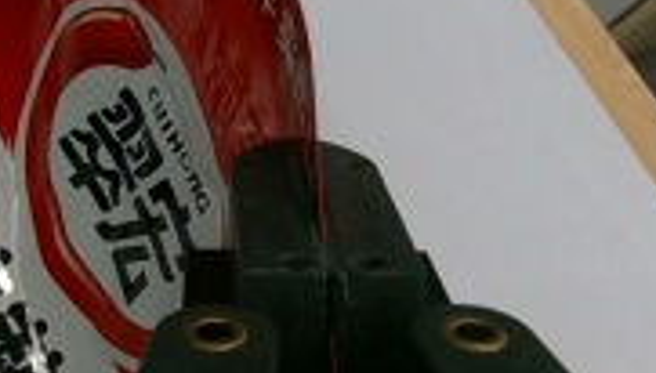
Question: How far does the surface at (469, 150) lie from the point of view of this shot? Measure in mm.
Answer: Approximately 380 mm.

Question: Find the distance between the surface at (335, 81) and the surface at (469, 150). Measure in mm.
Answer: Just about 72 mm.

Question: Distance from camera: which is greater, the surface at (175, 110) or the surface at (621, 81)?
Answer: The surface at (621, 81) lies farther out.

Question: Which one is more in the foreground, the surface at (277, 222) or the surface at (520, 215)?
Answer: It's the surface at (277, 222).

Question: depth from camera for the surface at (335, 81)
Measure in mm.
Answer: 360 mm from the camera.

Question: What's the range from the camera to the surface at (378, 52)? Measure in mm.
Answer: Estimated at 385 mm.

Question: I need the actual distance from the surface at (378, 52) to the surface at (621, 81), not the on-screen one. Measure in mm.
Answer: Somewhere around 198 mm.

